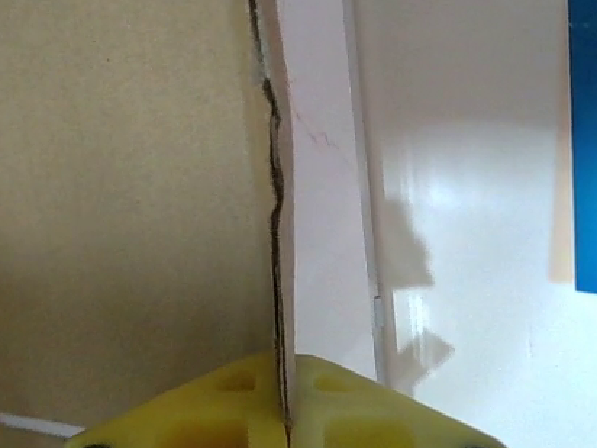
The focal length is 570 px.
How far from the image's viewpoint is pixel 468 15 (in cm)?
36.7

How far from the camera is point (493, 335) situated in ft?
1.381

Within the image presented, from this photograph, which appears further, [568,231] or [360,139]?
[360,139]

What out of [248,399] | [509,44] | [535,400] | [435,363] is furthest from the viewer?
[435,363]

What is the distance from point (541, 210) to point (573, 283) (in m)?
0.051

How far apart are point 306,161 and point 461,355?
0.201 meters

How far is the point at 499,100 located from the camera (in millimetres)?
372

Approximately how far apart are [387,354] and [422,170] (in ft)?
0.519

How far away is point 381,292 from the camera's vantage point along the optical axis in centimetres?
46.7

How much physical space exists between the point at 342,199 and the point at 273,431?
321mm

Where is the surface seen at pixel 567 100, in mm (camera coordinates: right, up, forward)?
(164, 76, 348)

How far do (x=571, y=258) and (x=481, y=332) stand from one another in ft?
0.289

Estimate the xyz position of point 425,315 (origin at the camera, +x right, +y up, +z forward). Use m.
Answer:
(0.098, -0.070, 0.451)

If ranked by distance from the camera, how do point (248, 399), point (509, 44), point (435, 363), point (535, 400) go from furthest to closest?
point (435, 363) > point (535, 400) > point (509, 44) > point (248, 399)

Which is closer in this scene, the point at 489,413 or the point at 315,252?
the point at 315,252

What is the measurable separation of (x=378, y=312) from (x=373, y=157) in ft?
0.414

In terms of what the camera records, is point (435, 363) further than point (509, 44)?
Yes

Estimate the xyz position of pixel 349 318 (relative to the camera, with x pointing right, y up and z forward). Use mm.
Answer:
(35, -65, 403)

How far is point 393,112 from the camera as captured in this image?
1.375 feet

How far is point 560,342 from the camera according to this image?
39.3 centimetres

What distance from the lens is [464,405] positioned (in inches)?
17.75

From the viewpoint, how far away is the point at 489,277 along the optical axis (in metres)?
0.411

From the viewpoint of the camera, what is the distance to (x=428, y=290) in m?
0.443
